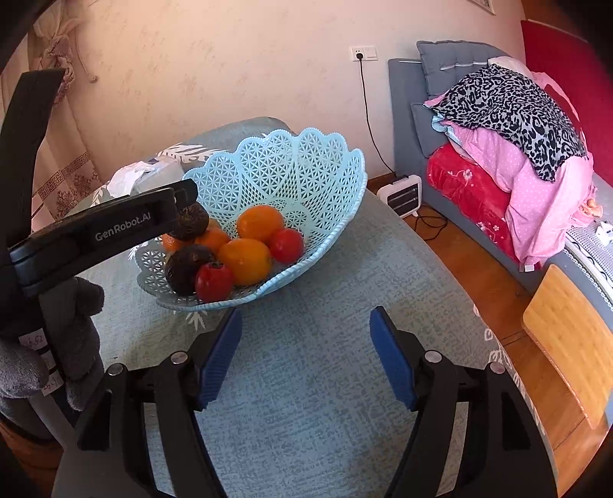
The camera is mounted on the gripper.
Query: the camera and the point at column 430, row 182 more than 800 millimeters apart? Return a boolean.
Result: true
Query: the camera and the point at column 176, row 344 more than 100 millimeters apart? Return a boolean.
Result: true
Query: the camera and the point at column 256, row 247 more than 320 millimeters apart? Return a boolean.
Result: false
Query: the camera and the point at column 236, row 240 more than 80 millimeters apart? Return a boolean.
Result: true
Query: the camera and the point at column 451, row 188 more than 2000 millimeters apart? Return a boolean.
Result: false
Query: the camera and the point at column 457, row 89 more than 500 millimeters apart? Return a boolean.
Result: true
